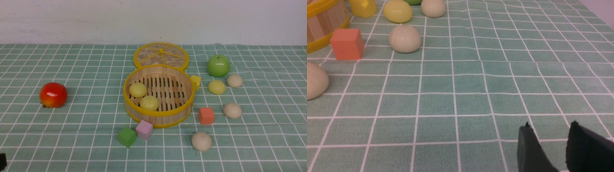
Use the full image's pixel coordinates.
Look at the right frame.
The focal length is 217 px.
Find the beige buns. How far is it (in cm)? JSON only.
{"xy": [314, 80], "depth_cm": 26.3}
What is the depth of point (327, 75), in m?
0.283
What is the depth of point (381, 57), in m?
0.348
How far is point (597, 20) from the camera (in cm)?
55.3
